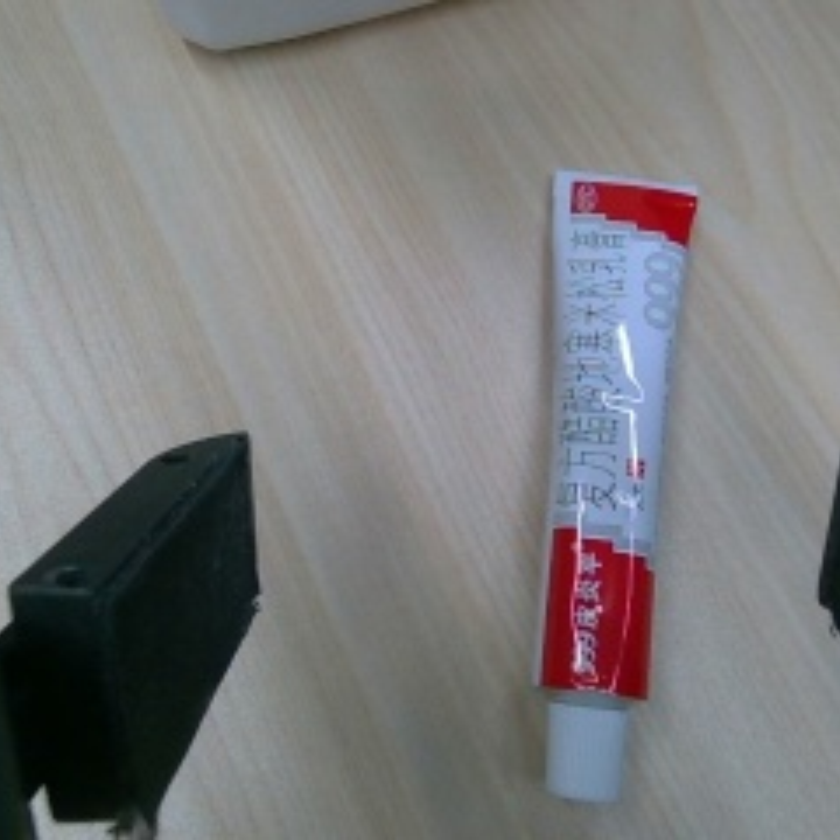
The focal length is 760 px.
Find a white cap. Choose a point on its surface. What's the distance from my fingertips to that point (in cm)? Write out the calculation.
Where the fingertips would meet: at (524, 464), depth ≈ 11.2 cm
White cap: at (582, 757), depth ≈ 13.5 cm
Forward = object depth − fingertip depth = 13.5 − 11.2 = 2.3 cm
Right of the fingertips ≈ 1.2 cm
Down from the fingertips ≈ 5.4 cm
Distance = √(forward² + right² + down²) = √(2.3² + 1.2² + 5.4²) = 6.0 cm
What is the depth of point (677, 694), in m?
0.16
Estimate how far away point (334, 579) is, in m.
0.15
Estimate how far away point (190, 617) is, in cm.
7.7
